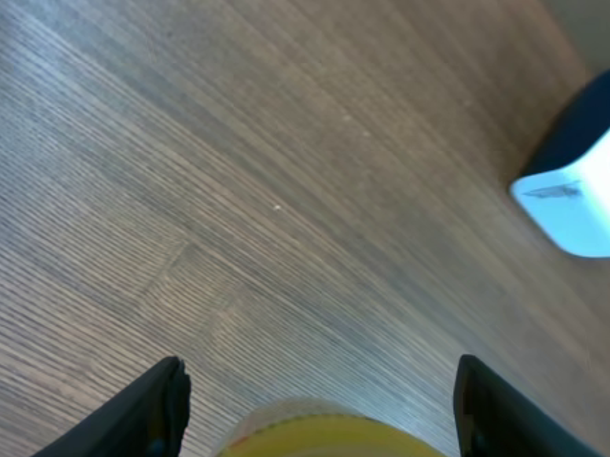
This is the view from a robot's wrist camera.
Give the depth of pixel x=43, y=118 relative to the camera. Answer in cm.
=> approx. 20.8 centimetres
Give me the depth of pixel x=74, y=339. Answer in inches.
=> approx. 8.5 inches
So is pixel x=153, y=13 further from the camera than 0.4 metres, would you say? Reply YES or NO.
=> NO
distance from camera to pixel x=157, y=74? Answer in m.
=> approx. 0.225 metres
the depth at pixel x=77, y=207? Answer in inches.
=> approx. 8.5 inches
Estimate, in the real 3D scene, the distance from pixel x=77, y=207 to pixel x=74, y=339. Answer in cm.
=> approx. 6.3 centimetres
